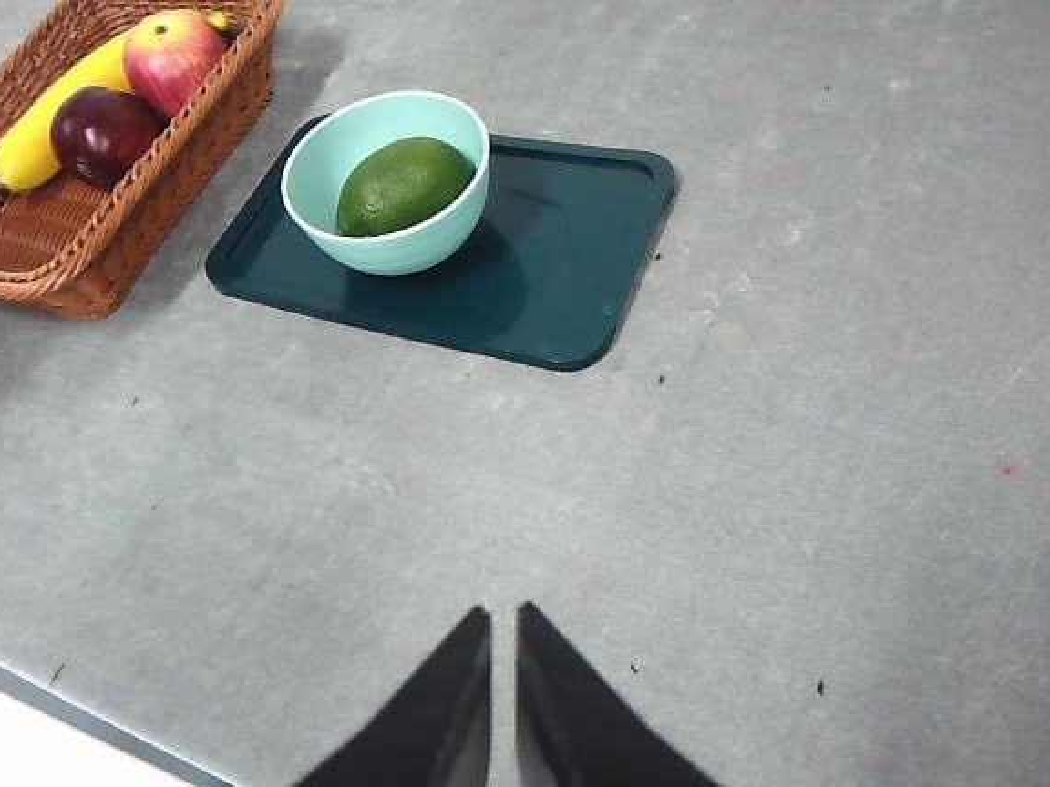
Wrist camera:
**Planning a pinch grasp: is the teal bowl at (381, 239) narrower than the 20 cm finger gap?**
yes

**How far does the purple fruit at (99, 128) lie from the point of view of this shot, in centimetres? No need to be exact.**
around 52 cm

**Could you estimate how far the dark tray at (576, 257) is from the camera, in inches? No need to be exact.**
around 19 in

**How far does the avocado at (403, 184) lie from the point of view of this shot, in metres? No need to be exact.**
around 0.46 m

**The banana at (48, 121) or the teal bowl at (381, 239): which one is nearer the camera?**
the teal bowl

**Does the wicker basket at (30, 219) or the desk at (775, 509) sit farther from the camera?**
the wicker basket

